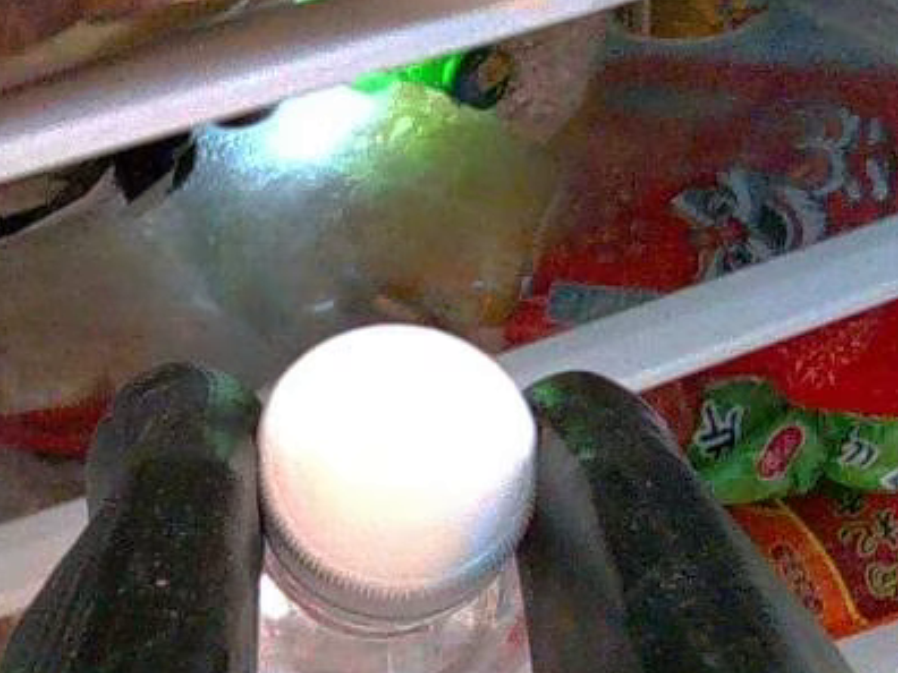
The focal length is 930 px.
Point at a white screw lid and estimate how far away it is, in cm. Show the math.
Location: (397, 433)
Edges: (396, 327), (396, 619)
Apparent size = 619 - 327 = 292 px
Actual size ≈ 2.8 cm
Distance = focal length × actual size / apparent size = 930 × 2.8 / 292 = 8.9 cm
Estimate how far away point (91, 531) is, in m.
0.072
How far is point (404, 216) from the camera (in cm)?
49.4
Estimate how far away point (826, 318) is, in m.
0.339
